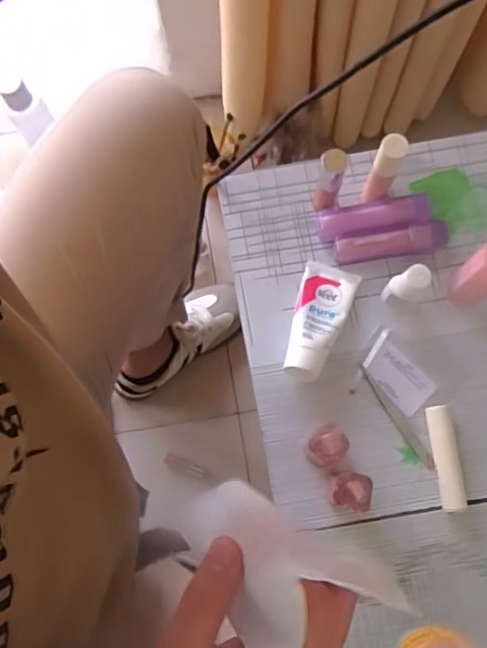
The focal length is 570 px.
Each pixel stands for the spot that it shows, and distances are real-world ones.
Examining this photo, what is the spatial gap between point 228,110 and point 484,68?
1.373ft

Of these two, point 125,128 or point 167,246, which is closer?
point 125,128

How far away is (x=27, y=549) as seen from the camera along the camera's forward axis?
0.327m

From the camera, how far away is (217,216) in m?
1.043

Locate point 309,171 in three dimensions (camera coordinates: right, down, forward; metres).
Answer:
(0.057, -0.129, 0.496)

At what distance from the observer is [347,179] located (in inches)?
19.28

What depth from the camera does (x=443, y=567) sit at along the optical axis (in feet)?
1.345

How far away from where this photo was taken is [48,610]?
0.339 m

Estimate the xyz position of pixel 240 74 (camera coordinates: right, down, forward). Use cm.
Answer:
(-0.4, -36.7, 87.2)

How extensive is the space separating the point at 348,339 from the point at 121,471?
0.747 feet

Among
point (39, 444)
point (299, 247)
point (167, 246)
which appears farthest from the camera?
point (167, 246)

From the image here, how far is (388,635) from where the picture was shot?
0.399 m

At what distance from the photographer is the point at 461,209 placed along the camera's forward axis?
488 millimetres

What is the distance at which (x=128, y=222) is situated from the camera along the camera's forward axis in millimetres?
616

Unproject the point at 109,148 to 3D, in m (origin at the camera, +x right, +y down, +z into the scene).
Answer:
(-0.134, -0.173, 0.581)

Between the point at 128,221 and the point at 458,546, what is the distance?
1.457 feet

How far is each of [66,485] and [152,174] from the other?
335mm

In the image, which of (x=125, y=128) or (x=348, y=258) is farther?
(x=125, y=128)

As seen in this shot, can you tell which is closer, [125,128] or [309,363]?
[309,363]

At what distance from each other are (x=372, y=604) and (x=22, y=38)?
831 millimetres

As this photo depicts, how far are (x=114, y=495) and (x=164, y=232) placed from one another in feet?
0.956

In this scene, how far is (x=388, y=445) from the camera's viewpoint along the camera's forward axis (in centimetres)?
43.5

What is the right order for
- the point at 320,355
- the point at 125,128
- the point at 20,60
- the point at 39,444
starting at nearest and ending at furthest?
1. the point at 39,444
2. the point at 320,355
3. the point at 125,128
4. the point at 20,60
